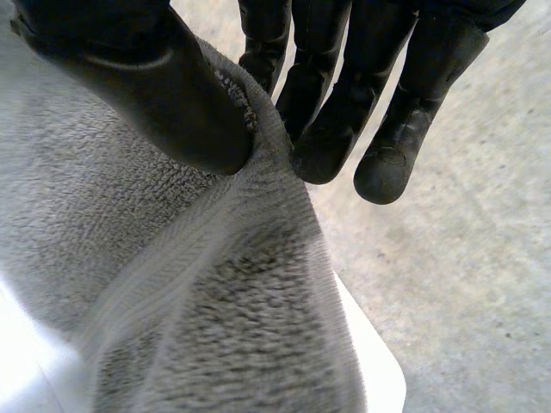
Determine whether the surface at (404,197) is located at a distance greater than 400 millimeters from the camera.
Yep
How far into the scene is the surface at (475,120), counting from the camera? (in millimetres)
559 millimeters
What's the z-distance of the surface at (529,290) from the camera? (in millimetres)
561 millimeters
Estimate how far the surface at (349,243) lies from the surface at (215,15) in the physical scene. (in millimetres)
592 millimeters
Is the gap between the camera and the surface at (349,243) smaller than 2000 millimeters?
Yep
Distance, the surface at (529,290) to the surface at (475,120)? (in millimetres)
298 millimeters
